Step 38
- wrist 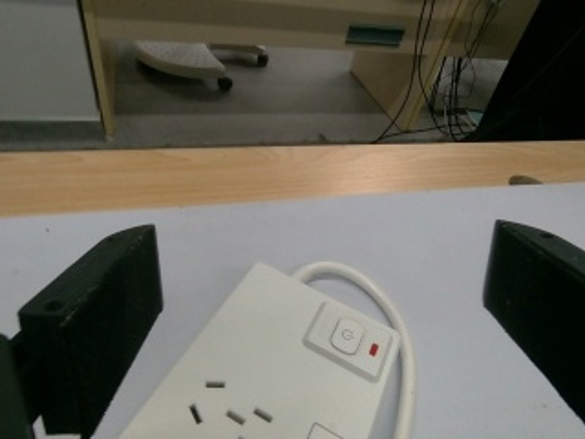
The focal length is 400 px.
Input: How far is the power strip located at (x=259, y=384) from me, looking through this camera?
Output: 16.8 centimeters
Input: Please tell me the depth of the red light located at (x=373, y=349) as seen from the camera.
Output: 18.8 centimeters
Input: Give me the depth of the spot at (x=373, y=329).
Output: 19.7 centimeters
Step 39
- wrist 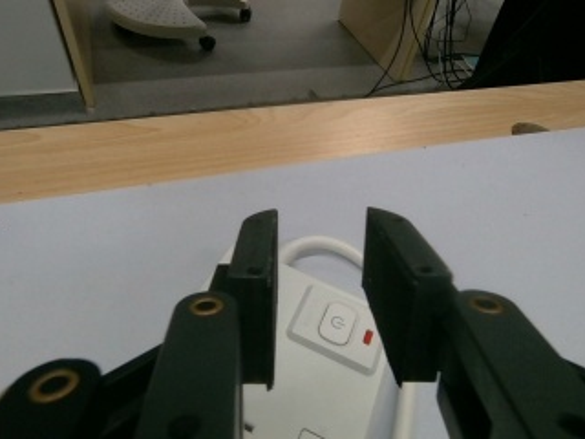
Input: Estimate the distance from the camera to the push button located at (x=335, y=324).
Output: 16.7 centimeters
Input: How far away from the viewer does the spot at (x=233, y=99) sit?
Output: 141.3 centimeters
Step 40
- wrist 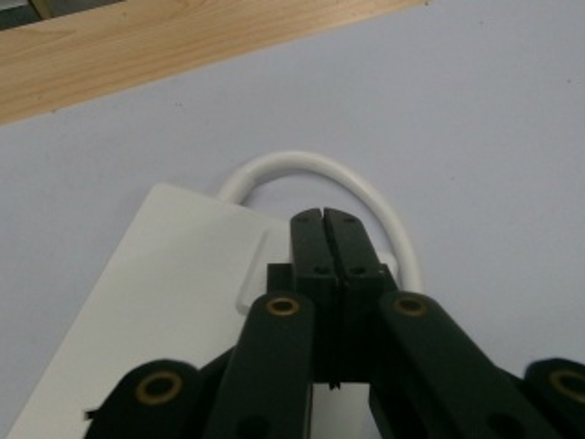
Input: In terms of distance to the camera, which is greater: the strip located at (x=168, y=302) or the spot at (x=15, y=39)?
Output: the spot at (x=15, y=39)
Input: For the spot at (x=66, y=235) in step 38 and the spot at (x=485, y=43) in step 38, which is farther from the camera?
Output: the spot at (x=485, y=43) in step 38
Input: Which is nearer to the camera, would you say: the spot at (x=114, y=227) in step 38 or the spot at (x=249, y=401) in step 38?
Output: the spot at (x=249, y=401) in step 38
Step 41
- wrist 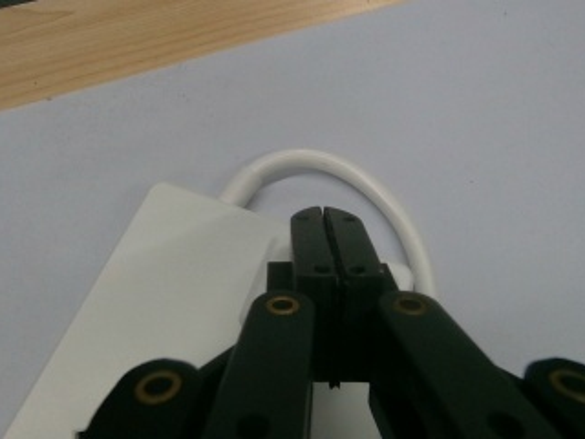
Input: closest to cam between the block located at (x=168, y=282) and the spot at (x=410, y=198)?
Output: the block located at (x=168, y=282)
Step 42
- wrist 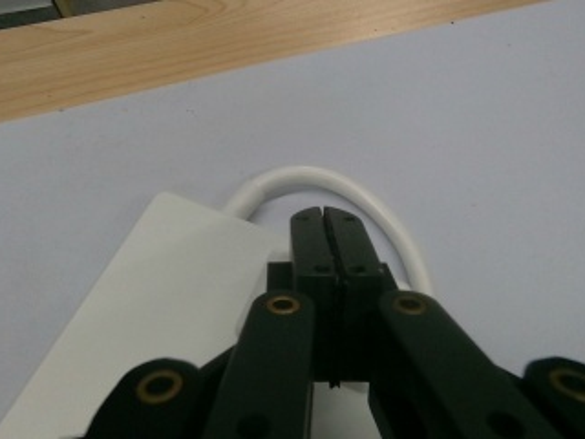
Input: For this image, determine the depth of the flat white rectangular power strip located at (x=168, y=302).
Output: 10.9 centimeters
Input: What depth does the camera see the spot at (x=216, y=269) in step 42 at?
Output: 11.5 centimeters
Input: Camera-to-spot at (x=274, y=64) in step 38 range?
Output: 197.8 centimeters
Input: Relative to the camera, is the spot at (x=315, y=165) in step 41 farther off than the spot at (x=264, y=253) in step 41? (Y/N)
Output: Y
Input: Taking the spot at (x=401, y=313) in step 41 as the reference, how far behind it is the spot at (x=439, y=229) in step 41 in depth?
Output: 8.1 centimeters
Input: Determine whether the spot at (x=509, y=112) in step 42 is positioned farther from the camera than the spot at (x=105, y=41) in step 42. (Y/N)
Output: N
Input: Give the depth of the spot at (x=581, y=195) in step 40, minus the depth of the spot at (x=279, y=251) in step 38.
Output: -9.0 centimeters
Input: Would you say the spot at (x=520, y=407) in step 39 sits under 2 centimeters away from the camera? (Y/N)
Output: N
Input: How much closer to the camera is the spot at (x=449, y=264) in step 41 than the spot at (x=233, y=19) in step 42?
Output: 9.5 centimeters
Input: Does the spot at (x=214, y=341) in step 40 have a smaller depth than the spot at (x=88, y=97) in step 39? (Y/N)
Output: Y
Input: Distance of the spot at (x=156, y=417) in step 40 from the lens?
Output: 5.1 centimeters
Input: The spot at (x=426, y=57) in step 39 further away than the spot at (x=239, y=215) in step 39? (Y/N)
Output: Y
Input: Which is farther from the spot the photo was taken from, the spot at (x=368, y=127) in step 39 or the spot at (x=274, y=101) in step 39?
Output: the spot at (x=274, y=101) in step 39
